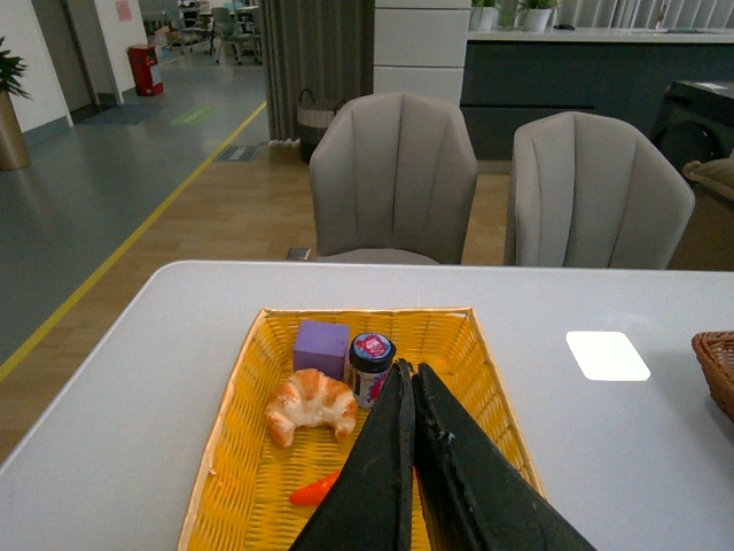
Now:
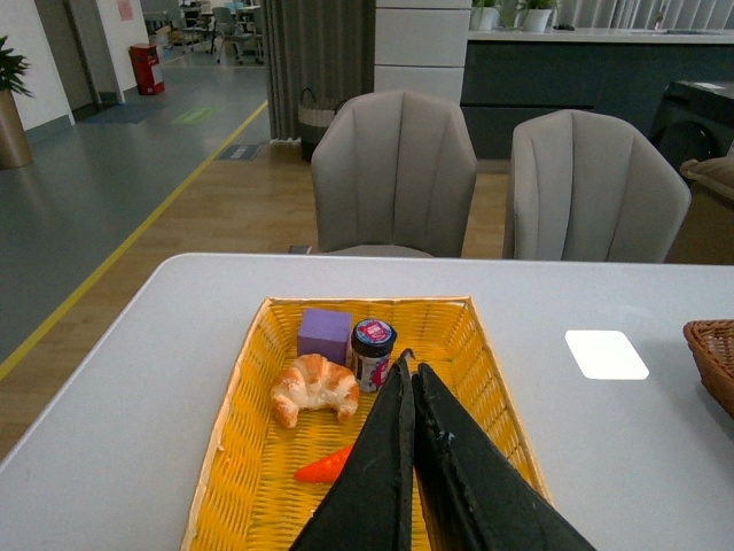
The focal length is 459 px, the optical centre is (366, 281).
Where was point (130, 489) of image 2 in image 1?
[119, 513]
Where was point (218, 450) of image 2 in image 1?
[209, 474]
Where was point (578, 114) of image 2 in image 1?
[580, 115]
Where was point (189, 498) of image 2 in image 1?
[181, 522]
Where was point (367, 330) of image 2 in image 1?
[365, 344]
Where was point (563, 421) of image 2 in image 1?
[568, 438]
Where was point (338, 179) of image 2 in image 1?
[337, 183]
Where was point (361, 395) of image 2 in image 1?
[359, 411]
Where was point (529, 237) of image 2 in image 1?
[530, 240]
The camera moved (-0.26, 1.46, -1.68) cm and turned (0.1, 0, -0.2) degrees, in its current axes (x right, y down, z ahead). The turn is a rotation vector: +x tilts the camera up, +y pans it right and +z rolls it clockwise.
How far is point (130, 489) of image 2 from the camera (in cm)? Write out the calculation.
In image 1: (119, 513)
Lens distortion: small
Corrected for the turn = (119, 513) rotated by (-0.1, 0, 0.2) degrees = (118, 513)
Shift in y = 513 - 489 = 24 px
Pixels from centre = 513 - 281 = 232 px
Depth = (focal length * move down - pixels from centre * move ahead) / shift = (459 * 1.46 - 232 * (-1.68)) / 24 = (670.14 - (-389.76)) / 24 = 1059.9 / 24 = 44.2 cm
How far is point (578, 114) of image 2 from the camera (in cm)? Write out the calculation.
In image 1: (580, 115)
Lens distortion: small
Corrected for the turn = (580, 115) rotated by (-0.1, 0, 0.2) degrees = (580, 117)
Shift in y = 117 - 114 = 3 px, too small to triangulate
Estimated depth ≈ 108.0 cm
